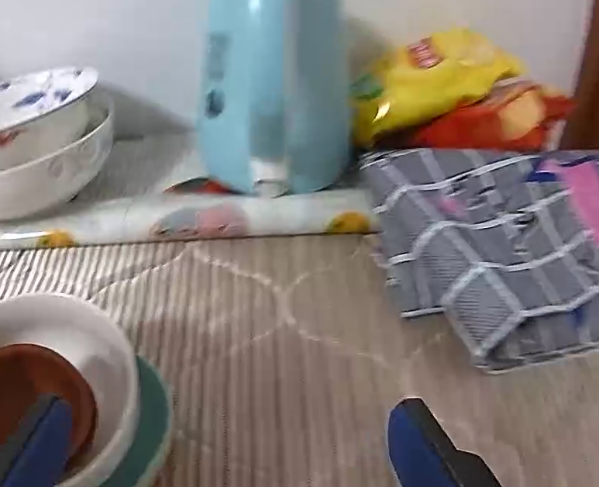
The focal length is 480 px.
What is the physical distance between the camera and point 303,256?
15.08 inches

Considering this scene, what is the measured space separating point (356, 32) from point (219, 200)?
0.858 feet

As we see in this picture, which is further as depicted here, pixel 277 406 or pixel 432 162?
pixel 432 162

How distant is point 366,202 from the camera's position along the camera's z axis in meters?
0.39

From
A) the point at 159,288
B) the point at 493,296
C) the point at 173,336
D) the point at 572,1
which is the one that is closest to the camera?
the point at 493,296

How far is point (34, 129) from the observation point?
33.7 centimetres

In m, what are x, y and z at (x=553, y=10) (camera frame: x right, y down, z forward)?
(0.328, -0.292, 0.488)

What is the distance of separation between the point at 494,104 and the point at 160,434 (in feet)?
1.27

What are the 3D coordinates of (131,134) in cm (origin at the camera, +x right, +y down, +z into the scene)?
(-19.4, -13.1, 52.8)

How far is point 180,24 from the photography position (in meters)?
0.46

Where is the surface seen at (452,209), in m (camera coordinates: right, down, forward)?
(0.116, -0.026, 0.349)

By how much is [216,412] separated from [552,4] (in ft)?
1.92

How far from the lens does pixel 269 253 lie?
0.39 m

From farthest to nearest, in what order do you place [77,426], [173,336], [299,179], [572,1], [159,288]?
[572,1], [299,179], [159,288], [173,336], [77,426]

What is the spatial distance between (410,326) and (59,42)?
1.480 feet

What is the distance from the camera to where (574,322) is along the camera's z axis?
1.081 ft

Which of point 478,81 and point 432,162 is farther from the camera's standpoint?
point 478,81

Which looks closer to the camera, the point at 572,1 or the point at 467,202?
the point at 467,202

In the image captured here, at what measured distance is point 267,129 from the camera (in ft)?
1.08

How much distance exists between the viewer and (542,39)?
1.687ft

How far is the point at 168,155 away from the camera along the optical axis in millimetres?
493

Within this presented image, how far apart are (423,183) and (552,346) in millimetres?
159

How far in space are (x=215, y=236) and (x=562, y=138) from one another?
0.52m
